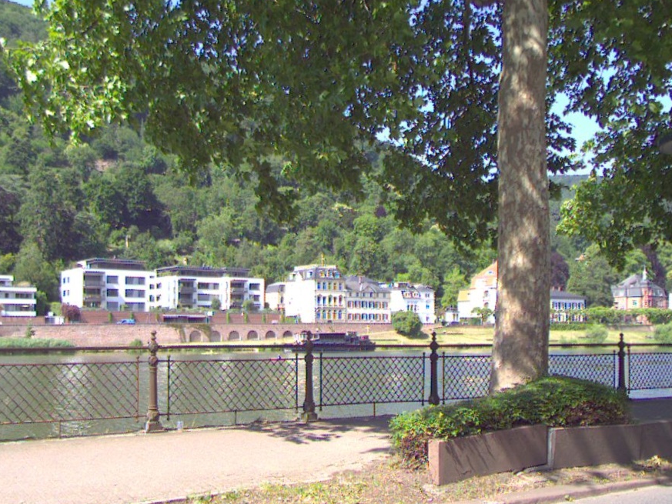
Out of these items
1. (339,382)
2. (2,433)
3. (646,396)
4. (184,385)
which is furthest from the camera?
(646,396)

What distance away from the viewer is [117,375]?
9.48 meters

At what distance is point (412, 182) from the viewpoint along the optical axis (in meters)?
17.1

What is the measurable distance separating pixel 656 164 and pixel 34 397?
16.2 metres

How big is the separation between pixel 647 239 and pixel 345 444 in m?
14.0

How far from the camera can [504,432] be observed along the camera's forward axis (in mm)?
7719

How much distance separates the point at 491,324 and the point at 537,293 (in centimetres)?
63

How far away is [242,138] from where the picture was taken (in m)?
8.89

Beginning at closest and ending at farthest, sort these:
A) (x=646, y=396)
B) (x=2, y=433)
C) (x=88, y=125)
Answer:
1. (x=88, y=125)
2. (x=2, y=433)
3. (x=646, y=396)

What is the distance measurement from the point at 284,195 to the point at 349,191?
8273mm

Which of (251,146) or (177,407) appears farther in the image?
(177,407)

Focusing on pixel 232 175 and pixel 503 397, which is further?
pixel 232 175

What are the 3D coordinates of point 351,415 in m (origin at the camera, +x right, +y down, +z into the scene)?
(0.22, 2.37, 11.43)

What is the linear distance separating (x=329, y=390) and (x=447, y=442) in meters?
4.62

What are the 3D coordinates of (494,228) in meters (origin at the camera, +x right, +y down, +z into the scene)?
(1.88, -0.26, 9.37)

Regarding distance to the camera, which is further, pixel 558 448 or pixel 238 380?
pixel 238 380

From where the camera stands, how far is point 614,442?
868cm

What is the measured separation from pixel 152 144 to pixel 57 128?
92.7 inches

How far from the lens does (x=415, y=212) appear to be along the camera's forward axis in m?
18.5

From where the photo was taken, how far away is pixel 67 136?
7.94m

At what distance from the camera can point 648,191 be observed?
1959cm

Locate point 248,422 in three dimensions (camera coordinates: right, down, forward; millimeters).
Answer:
(-1208, 2243, 10150)

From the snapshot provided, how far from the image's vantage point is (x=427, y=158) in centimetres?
1754
